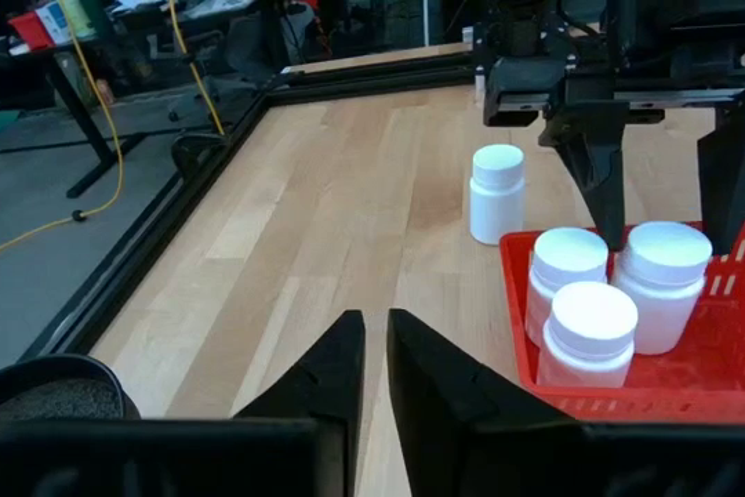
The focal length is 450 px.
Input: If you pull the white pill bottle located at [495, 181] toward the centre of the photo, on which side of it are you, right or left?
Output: Left.
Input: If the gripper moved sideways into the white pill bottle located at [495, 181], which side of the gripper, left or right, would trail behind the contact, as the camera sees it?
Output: Left.
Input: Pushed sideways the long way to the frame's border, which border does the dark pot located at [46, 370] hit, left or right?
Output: Right.
